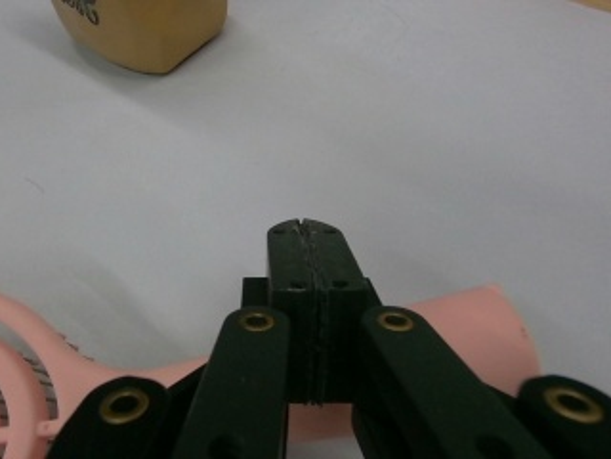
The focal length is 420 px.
Is the surface at (136, 132) nearer than 300 millimetres to the camera or not?
yes
Which is closer to where the photo was taken from, the surface at (126, 56) or the surface at (37, 178)?
surface at (37, 178)
distance from camera to the surface at (285, 129)? [millimeters] Number only.
172
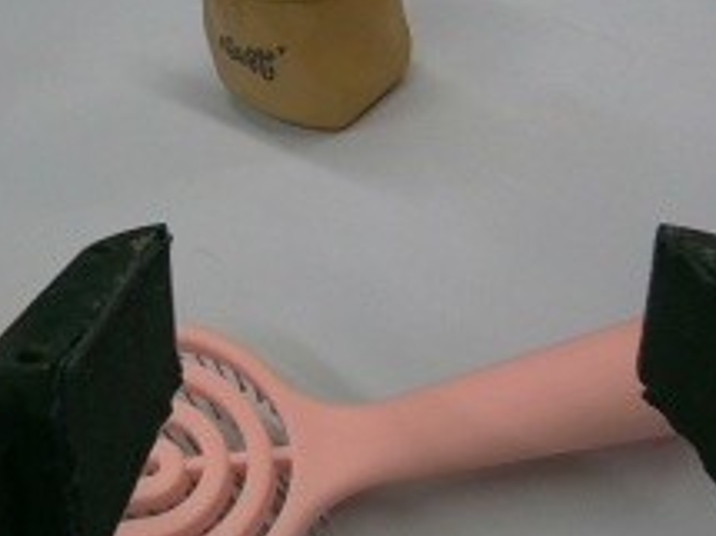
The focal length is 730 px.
Is the surface at (328, 344) nearer than 300 millimetres to the camera or not?
yes
Which is closer to where the photo was taken from, the surface at (348, 74) or the surface at (554, 8)?
surface at (348, 74)
distance from camera to the surface at (51, 454)? [millimeters] Number only.
69
